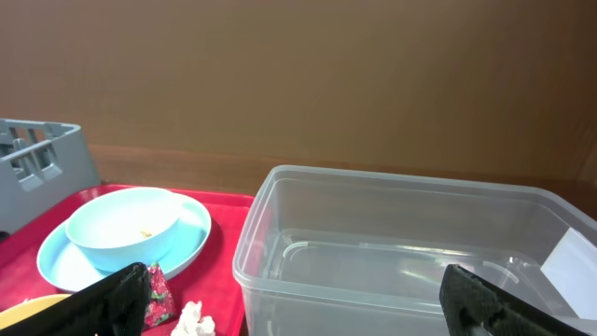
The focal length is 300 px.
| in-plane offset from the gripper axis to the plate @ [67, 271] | left by 25 centimeters and down by 17 centimeters |
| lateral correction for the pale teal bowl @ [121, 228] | left |
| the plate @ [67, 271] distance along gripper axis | 17 centimeters |
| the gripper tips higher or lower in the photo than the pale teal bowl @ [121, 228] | lower |
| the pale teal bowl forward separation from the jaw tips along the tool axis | 25 centimeters |
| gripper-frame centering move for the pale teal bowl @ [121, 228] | left by 23 centimeters and down by 16 centimeters |
